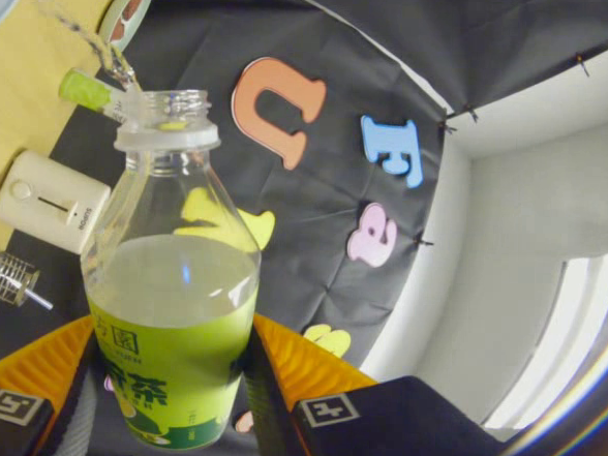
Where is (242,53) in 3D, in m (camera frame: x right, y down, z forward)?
(-0.133, -0.537, 0.776)

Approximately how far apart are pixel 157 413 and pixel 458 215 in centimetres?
213.8

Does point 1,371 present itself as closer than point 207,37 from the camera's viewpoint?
Yes

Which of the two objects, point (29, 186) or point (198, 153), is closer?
point (198, 153)

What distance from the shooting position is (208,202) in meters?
0.098

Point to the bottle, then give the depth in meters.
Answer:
(171, 290), 0.090 meters

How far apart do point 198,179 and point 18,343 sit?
854mm

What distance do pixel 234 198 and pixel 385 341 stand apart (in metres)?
1.253

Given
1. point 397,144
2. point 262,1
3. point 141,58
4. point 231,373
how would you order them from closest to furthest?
point 231,373, point 141,58, point 262,1, point 397,144

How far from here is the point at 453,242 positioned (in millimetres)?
1939

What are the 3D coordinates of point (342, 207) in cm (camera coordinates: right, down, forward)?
(12.9, -7.3, 109.3)

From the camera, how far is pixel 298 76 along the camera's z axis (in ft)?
2.946

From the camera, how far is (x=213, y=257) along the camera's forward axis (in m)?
0.098

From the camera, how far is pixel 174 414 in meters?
0.111

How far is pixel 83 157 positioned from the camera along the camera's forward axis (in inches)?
23.54

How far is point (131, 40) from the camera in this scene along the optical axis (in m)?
0.596

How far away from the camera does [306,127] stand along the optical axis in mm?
956

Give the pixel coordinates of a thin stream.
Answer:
[67, 23]

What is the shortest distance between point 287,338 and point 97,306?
72mm
